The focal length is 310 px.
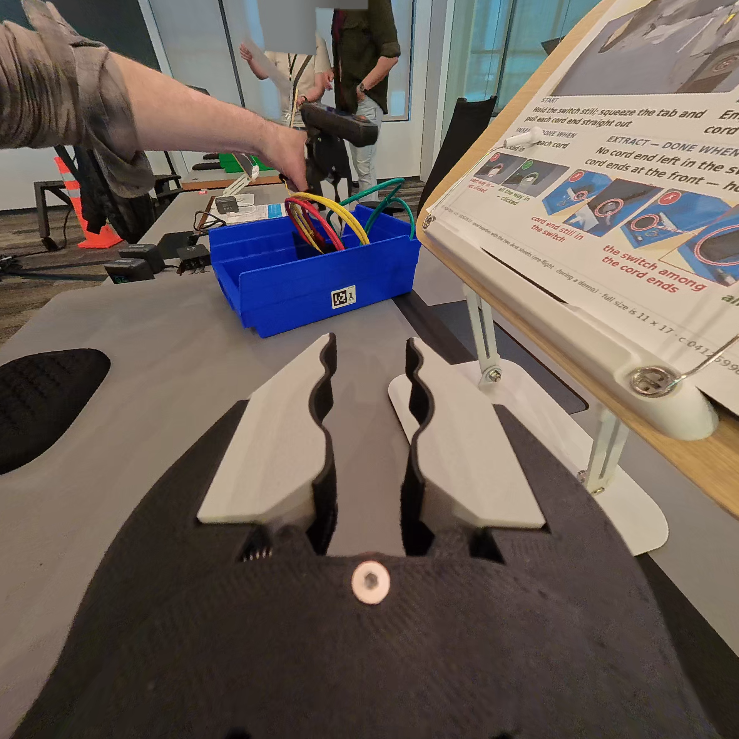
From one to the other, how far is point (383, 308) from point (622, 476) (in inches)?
14.17

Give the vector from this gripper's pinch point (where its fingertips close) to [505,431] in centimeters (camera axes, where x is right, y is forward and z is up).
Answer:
(3.6, -6.8, -3.2)

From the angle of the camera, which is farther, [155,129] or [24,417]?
[155,129]

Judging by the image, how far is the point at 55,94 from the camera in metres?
0.32

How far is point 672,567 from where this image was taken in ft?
0.71

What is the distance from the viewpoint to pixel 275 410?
0.296ft

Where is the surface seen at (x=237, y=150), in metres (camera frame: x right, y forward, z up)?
(-0.195, 0.458, 0.324)

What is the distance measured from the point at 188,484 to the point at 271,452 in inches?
0.73

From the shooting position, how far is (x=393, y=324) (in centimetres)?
46.3

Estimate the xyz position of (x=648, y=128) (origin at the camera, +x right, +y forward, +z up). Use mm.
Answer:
(147, 163, 127)

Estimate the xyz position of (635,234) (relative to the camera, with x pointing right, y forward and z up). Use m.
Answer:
(0.123, 0.143, 0.062)

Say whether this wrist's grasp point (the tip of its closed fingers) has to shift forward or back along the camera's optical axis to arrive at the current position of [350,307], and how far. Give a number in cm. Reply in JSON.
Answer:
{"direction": "forward", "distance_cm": 33.9}

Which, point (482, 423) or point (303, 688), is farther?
point (482, 423)

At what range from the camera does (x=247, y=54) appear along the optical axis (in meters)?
2.06

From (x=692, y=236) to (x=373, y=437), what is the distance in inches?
9.95

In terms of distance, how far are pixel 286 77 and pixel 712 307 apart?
2939 mm

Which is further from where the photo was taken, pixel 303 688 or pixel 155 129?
pixel 155 129

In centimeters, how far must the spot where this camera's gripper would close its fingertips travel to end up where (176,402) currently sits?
30.1

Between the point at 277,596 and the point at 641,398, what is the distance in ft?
0.40

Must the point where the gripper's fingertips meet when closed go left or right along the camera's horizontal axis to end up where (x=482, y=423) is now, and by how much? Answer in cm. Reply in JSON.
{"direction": "right", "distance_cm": 3.1}

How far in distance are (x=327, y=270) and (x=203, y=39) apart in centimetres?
508.5

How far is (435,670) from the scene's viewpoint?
41 mm

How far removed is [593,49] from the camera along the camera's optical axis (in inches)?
8.50

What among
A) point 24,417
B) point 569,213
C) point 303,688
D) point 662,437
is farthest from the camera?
point 24,417

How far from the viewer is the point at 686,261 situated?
124 mm

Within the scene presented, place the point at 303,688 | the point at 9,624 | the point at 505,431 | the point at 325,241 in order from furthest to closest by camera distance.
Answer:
the point at 325,241 > the point at 9,624 > the point at 505,431 > the point at 303,688

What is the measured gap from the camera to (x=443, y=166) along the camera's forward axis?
114.2 cm
